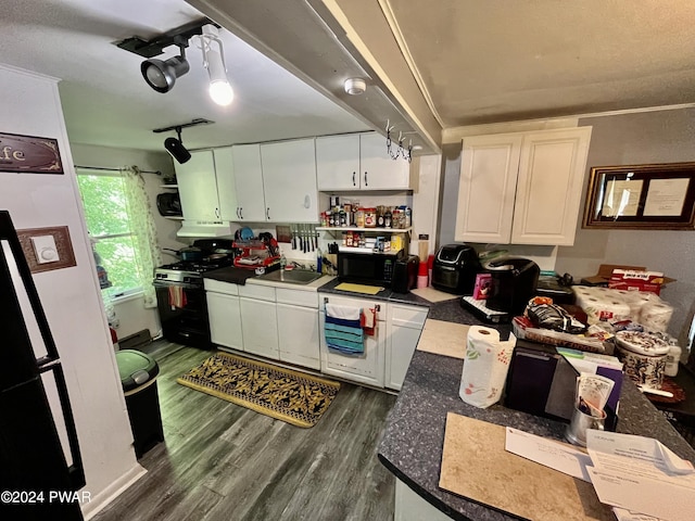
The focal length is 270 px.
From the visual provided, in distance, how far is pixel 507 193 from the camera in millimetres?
1897

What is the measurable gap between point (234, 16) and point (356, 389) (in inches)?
100

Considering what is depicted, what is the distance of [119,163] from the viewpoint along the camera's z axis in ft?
9.85

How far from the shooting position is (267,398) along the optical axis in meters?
2.29

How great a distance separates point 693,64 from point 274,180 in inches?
107

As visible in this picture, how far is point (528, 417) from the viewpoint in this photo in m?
0.93

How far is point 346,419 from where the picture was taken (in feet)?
6.91

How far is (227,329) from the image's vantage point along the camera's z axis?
2.94 metres

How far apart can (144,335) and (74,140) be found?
7.12ft

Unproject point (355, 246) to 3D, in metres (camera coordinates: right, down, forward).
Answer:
(0.08, -0.13, 2.47)

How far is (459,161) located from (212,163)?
8.39ft

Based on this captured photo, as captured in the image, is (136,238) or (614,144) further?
(136,238)

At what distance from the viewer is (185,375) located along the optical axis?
263 cm

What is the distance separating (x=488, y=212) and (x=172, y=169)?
3756 mm

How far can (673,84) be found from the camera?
4.55 feet

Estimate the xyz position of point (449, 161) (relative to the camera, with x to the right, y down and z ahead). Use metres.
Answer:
(0.86, -0.85, 2.29)

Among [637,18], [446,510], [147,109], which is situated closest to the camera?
[446,510]

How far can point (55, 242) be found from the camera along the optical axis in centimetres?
131

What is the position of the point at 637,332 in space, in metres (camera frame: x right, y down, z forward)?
(1.41, 0.35, 1.30)

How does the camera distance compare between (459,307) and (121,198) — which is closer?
(459,307)

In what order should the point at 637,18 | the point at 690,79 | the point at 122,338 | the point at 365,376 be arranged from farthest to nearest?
the point at 122,338
the point at 365,376
the point at 690,79
the point at 637,18

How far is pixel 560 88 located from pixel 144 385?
119 inches
